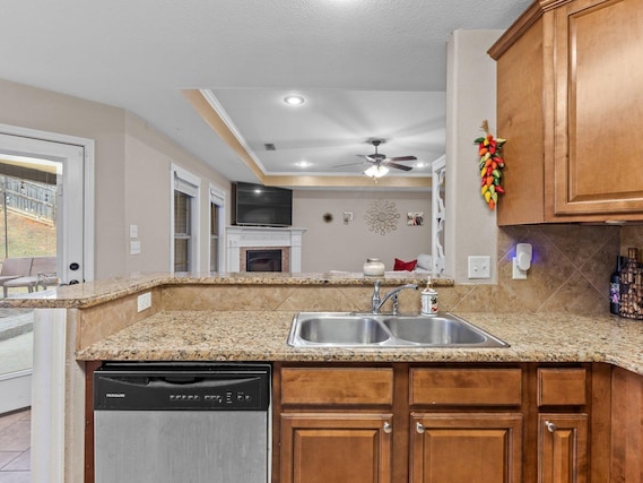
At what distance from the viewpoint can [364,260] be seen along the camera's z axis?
7.05 meters

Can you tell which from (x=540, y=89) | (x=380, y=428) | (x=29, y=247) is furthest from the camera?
(x=29, y=247)

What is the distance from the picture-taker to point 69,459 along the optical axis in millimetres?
1218

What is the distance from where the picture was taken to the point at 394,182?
20.9 feet

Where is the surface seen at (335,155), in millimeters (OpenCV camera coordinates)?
(193, -1233, 5060)

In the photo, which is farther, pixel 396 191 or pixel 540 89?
pixel 396 191

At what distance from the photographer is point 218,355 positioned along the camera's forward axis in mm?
1222

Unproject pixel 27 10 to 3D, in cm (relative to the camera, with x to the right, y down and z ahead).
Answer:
(-141, -111, 168)

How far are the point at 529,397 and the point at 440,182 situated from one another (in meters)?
2.46

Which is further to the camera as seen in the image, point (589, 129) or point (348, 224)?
point (348, 224)

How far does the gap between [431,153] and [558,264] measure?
11.1ft

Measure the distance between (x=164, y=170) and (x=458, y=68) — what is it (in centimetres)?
280

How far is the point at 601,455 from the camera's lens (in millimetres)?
1238

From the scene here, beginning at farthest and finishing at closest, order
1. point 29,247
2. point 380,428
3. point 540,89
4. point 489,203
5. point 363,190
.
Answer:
point 363,190
point 29,247
point 489,203
point 540,89
point 380,428

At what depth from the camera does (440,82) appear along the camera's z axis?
7.87ft

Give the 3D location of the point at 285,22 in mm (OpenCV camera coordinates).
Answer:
(-183, -1105, 1775)

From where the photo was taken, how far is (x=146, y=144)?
315 centimetres

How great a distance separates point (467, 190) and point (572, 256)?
639 millimetres

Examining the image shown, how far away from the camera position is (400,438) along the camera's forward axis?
49.4 inches

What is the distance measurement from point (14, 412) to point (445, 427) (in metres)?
2.93

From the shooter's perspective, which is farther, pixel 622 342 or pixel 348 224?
pixel 348 224

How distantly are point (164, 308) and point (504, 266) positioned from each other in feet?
5.89

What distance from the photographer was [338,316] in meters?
1.75
